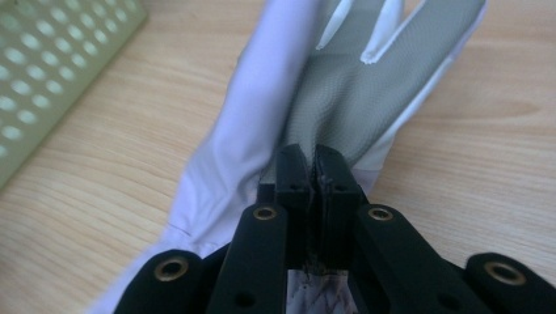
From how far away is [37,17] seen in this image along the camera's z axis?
0.666 feet

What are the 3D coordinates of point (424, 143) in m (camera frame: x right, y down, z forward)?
(0.078, -0.007, 0.152)

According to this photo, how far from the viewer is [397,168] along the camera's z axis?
148 mm

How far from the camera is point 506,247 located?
0.12 meters

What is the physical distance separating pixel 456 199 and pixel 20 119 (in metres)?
0.29

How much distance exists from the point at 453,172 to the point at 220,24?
218mm

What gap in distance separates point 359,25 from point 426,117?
0.06 meters

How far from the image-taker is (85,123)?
0.746ft

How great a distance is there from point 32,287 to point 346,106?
0.662 ft

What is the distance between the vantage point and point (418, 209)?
13.5 centimetres

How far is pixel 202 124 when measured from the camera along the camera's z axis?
0.20 meters

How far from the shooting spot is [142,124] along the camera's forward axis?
211mm

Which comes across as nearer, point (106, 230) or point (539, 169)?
point (539, 169)

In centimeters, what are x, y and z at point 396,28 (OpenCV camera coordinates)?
(5.6, -6.1, 13.3)

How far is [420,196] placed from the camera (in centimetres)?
13.8

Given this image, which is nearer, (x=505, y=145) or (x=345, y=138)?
(x=345, y=138)

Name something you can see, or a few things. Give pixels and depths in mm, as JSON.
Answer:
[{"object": "ridge", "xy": [308, 98], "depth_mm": 118}]

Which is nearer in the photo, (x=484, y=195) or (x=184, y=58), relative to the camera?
(x=484, y=195)
